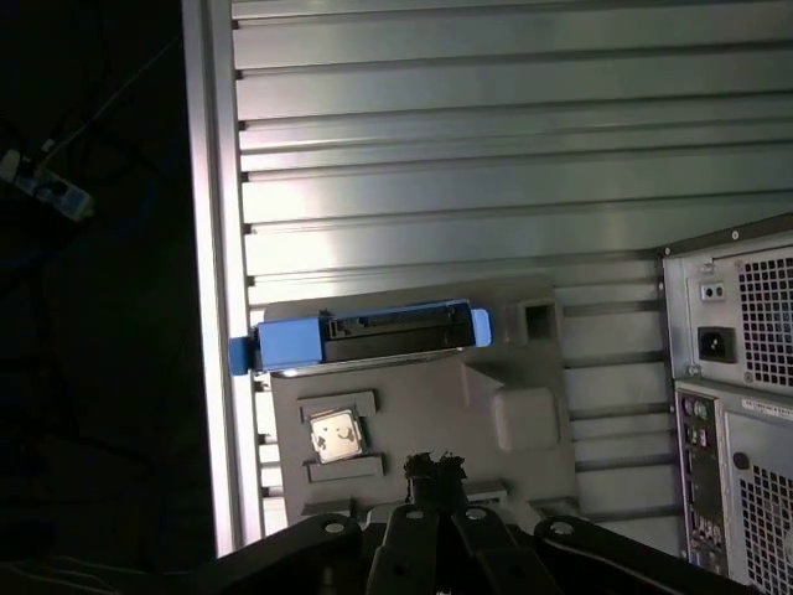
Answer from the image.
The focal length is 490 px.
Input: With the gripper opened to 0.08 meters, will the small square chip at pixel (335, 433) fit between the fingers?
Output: yes
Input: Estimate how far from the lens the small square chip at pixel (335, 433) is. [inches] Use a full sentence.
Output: The distance between the lens and the small square chip at pixel (335, 433) is 13.6 inches.
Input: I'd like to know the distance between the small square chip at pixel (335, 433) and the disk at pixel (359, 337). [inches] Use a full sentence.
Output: The actual distance between the small square chip at pixel (335, 433) and the disk at pixel (359, 337) is close to 6.1 inches.
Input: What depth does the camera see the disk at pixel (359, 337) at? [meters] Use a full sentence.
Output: Relative to the camera, the disk at pixel (359, 337) sits at a depth of 0.215 meters.
